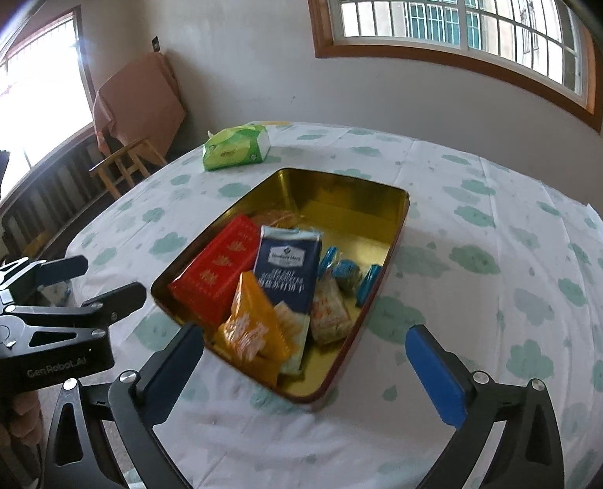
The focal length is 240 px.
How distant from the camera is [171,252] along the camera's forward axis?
1.043 ft

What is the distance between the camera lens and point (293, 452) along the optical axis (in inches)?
6.36

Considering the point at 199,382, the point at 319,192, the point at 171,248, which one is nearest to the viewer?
the point at 199,382

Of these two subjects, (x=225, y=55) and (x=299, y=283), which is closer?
(x=299, y=283)

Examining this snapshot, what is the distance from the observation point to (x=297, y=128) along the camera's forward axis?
2.077 ft

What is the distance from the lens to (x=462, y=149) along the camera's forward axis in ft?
3.309

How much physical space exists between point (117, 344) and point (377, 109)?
135.3 cm

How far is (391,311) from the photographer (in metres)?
0.268

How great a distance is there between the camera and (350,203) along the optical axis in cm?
37.6

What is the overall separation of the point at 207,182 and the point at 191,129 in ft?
5.512

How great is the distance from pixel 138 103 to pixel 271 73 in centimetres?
140.3

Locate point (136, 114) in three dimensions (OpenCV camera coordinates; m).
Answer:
(-1.521, -1.228, 1.602)

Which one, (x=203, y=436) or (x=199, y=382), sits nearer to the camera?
(x=203, y=436)

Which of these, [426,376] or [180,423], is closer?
[426,376]

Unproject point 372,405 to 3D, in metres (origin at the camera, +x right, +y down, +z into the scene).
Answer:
(0.071, 0.159, 0.195)

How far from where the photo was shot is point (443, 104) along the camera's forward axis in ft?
2.977

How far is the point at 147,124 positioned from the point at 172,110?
0.278 metres

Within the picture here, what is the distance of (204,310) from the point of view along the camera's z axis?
0.782 ft

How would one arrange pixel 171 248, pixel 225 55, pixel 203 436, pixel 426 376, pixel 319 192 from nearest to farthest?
pixel 426 376 < pixel 203 436 < pixel 171 248 < pixel 319 192 < pixel 225 55

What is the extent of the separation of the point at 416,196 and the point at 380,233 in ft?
0.502

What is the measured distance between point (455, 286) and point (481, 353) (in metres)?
0.106

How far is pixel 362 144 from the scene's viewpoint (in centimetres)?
57.9

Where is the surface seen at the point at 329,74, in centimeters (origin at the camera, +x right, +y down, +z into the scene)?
(14.6, -90.1, 104.4)
